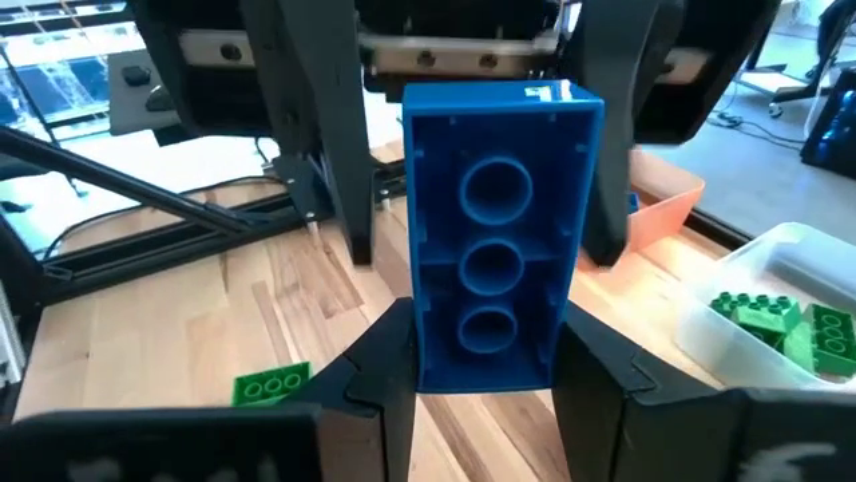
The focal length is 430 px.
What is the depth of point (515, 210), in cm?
8.0
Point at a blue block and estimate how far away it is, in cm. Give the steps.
Position in the image: (498, 273)
Endpoints: (502, 82), (510, 391)
Size in pixels = √((510 − 502)² + (391 − 82)²) = 309 px
Actual size ≈ 6.6 cm
Depth = focal length × actual size ÷ size in pixels = 430 × 6.6 ÷ 309 = 9.2 cm
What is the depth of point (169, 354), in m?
0.423
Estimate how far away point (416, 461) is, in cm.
32.9
